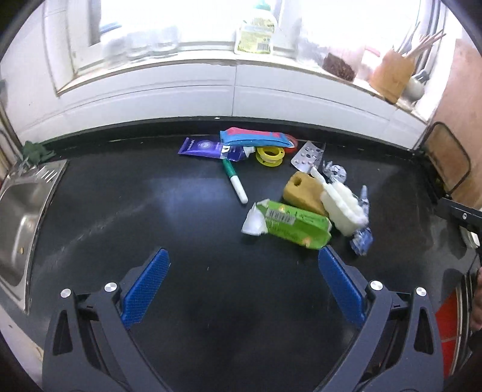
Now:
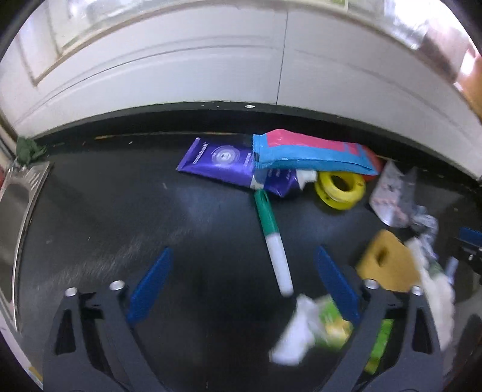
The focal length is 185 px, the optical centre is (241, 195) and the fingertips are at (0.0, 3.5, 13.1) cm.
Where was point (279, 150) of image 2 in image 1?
[233, 136]
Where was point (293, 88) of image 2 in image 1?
[241, 105]
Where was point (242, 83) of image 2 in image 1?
[212, 105]
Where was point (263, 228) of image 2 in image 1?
[228, 174]
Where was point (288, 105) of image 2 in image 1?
[239, 116]
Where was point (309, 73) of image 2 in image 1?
[249, 96]
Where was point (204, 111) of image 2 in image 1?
[191, 121]
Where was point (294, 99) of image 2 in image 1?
[242, 111]
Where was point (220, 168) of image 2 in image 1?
[203, 151]
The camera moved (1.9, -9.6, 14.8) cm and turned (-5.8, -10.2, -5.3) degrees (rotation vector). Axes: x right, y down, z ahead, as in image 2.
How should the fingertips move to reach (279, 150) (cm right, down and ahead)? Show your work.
Same point in image 1: (233, 136)
Lens distortion: too large to triangulate
Estimated depth: about 15.6 cm
Right of the camera: about 3.3 cm
Down from the camera: about -4.0 cm
Offset = (right, down, depth) - fingertips = (3.3, -4.0, 15.6) - (0.0, 3.5, 13.1) = (3.3, -7.5, 2.5) cm
Would closing now pinch that exact spot? no
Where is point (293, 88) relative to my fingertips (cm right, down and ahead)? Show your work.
Same point in image 1: (241, 105)
Lens distortion: too large to triangulate
Estimated depth: about 18.0 cm
Right of the camera: about 5.9 cm
Down from the camera: about -12.2 cm
Offset = (right, down, depth) - fingertips = (5.9, -12.2, 18.0) - (0.0, 3.5, 13.1) = (5.9, -15.7, 4.9) cm
Would closing now pinch that exact spot? no
